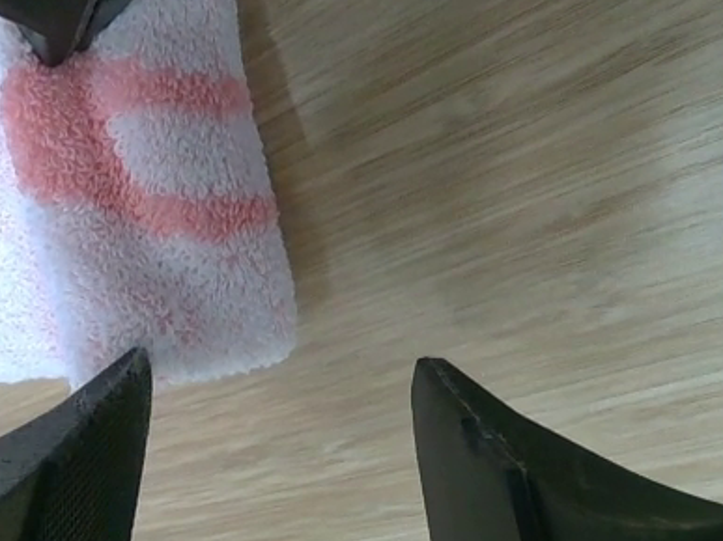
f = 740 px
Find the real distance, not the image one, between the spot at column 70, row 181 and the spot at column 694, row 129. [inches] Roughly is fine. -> 5 inches
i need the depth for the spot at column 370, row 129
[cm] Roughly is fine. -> 15 centimeters
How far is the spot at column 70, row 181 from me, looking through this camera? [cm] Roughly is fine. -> 14 centimeters
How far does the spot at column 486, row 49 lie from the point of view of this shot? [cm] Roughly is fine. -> 13 centimeters
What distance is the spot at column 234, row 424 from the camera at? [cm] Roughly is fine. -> 20 centimeters
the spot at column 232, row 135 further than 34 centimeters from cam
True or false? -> False
